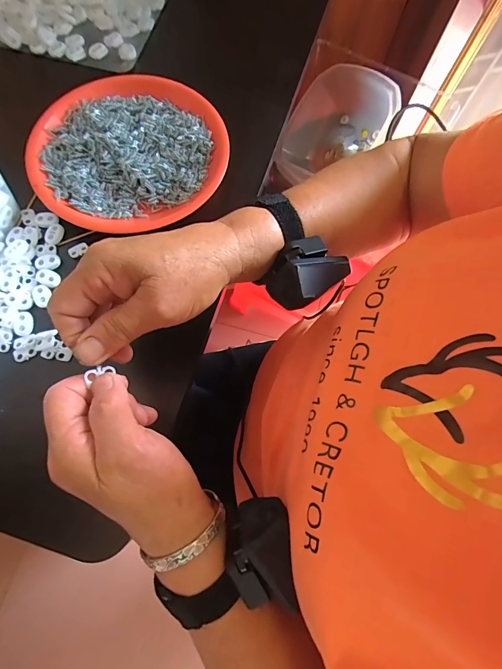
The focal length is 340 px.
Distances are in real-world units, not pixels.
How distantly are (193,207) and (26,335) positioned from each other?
0.628 feet

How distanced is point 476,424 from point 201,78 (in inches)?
35.31

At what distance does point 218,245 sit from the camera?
0.728 feet

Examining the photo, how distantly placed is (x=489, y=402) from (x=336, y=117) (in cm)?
72.9

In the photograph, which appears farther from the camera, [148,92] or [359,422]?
[148,92]

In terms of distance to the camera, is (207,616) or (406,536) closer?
(406,536)

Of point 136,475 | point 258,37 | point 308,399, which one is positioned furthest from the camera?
point 258,37

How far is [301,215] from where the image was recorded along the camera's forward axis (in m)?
0.26

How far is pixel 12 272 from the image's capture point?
0.32 metres

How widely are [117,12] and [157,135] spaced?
21.6cm

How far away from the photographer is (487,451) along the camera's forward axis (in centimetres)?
14.2

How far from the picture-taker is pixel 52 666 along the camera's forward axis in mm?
917

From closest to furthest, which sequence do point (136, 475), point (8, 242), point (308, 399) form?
point (136, 475)
point (308, 399)
point (8, 242)

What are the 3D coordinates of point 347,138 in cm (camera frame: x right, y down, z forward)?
(19.2, -38.8, 68.1)

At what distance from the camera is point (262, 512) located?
20.3 centimetres

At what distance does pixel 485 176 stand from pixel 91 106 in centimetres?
37.2

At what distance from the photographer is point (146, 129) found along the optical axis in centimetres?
35.6

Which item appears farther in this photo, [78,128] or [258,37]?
[258,37]

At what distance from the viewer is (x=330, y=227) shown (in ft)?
0.88

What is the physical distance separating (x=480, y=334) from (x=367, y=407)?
0.212 ft

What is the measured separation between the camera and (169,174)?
349mm

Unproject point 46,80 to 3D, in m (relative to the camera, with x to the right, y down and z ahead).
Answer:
(-0.248, -0.308, 0.417)

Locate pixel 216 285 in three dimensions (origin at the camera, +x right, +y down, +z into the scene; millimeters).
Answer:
(-22, -32, 225)
